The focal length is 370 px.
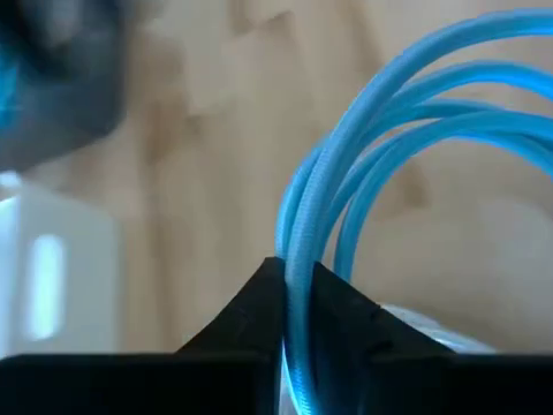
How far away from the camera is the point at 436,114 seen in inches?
5.03

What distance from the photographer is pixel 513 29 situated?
10.3 centimetres

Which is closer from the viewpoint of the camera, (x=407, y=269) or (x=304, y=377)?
(x=304, y=377)

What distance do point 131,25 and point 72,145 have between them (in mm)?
118

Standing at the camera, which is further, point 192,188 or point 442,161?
point 192,188

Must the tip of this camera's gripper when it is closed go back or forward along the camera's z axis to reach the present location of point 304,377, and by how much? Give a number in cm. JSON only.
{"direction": "back", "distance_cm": 2.3}

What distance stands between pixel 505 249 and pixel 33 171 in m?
0.376

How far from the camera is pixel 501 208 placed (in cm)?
17.1

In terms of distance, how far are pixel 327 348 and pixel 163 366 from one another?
0.164 feet

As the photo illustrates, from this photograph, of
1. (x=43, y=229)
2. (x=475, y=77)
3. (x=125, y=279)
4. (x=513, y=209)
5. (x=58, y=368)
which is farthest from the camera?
(x=125, y=279)

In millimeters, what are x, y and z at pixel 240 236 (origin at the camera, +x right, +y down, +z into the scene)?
(-22, 18, 226)

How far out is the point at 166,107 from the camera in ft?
0.916

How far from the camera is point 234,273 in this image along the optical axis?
0.730ft

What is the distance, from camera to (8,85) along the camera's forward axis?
272 mm

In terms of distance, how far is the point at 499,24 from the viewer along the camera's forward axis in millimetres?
101

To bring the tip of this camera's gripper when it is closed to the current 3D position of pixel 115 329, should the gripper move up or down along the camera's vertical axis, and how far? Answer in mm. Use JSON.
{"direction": "down", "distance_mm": 63}

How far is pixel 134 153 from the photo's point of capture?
284mm

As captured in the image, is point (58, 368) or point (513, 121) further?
point (513, 121)

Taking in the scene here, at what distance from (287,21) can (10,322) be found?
9.43 inches

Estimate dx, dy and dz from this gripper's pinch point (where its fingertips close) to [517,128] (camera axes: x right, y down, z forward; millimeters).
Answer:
(75, -46, 17)

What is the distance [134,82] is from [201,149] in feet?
0.336

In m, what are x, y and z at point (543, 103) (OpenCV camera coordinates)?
(0.120, -0.047, 0.173)

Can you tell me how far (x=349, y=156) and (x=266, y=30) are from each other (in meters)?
0.194

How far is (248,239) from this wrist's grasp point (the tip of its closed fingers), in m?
0.116

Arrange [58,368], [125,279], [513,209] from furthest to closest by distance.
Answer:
[125,279], [513,209], [58,368]

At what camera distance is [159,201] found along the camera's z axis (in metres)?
0.262

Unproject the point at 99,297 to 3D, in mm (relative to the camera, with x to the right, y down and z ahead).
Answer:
(-118, 60, 241)
